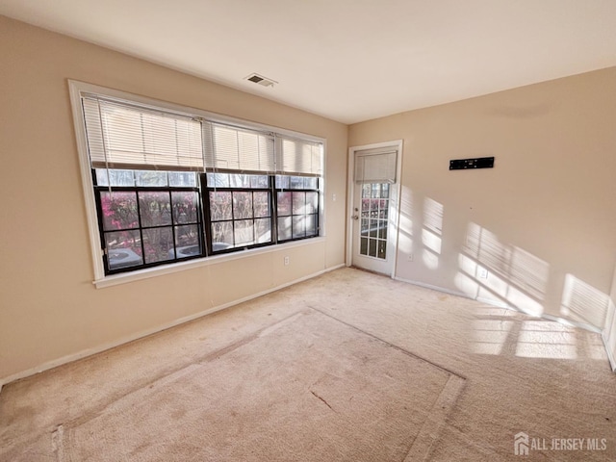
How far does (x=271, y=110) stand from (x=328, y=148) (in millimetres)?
1182

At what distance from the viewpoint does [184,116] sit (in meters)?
2.44

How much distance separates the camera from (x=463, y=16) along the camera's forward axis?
165 cm

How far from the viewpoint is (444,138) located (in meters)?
3.28

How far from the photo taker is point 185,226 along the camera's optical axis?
2613 mm

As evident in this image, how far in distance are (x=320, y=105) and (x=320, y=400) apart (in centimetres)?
330

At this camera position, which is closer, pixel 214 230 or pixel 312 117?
pixel 214 230

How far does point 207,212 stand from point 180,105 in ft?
3.49

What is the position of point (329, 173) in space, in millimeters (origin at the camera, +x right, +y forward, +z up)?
(355, 4066, 938)

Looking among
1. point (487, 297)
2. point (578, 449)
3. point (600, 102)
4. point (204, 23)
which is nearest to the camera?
point (578, 449)

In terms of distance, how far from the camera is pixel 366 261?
4426 millimetres

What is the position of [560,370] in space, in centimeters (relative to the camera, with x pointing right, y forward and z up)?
(198, 195, -109)

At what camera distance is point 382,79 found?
2.56 meters

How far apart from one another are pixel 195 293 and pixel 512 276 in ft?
11.9

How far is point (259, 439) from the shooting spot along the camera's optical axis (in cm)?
139

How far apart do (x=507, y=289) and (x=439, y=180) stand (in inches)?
61.4

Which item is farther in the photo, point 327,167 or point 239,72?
point 327,167

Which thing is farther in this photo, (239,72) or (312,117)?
(312,117)

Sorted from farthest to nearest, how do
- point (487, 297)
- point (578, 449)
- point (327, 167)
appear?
point (327, 167)
point (487, 297)
point (578, 449)

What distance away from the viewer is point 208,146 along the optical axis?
8.58 feet

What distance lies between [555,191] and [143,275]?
4.21m

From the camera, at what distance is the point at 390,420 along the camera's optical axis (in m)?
1.50

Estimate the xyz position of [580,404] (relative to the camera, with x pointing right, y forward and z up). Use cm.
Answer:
(178, 162, -113)
